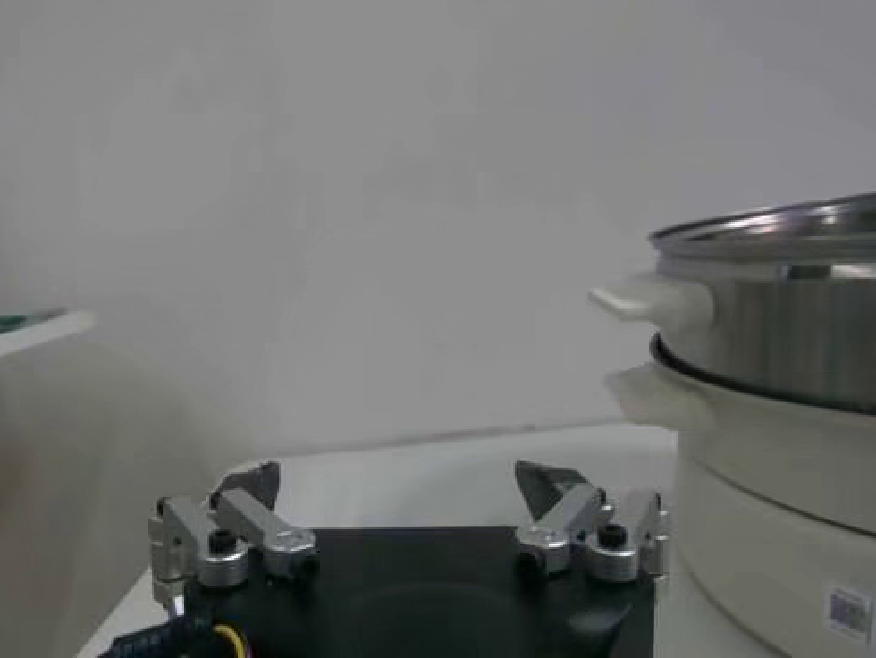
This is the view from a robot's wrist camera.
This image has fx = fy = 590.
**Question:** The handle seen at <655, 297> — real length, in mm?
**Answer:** 71

